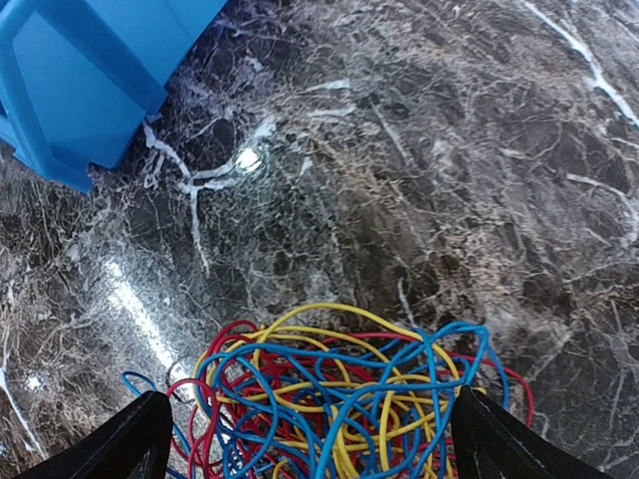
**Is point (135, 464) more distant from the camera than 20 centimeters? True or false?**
False.

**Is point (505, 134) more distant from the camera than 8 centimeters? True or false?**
True.

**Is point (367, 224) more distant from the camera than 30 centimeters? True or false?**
False.

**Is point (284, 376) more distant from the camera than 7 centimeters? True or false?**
True.

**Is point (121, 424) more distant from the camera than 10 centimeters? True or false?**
False.

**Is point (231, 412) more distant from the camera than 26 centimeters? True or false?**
False.

